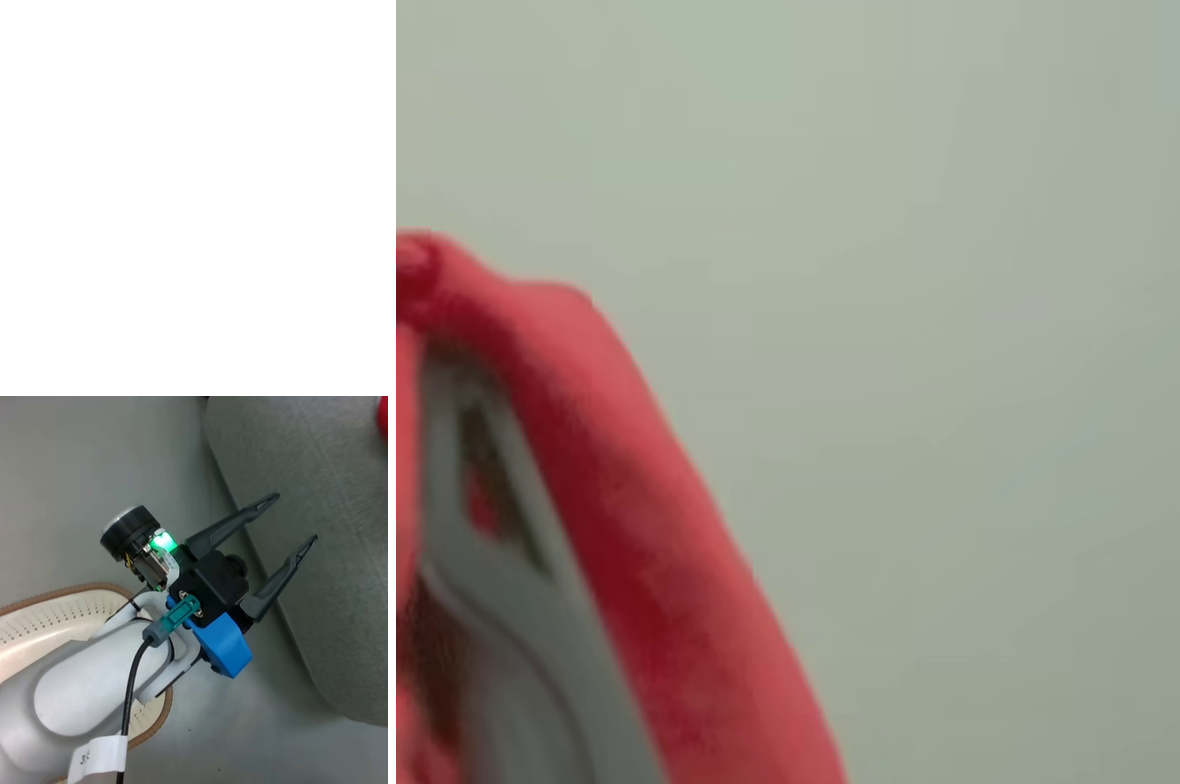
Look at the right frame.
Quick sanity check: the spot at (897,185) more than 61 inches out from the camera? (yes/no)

No

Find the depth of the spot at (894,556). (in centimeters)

Around 84.9 centimeters

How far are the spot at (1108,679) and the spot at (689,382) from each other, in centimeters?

Around 41.7 centimeters

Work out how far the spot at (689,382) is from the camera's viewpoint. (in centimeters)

Around 72.3 centimeters

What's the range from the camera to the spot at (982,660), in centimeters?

Around 89.3 centimeters

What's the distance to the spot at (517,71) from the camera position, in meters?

Around 0.636 meters

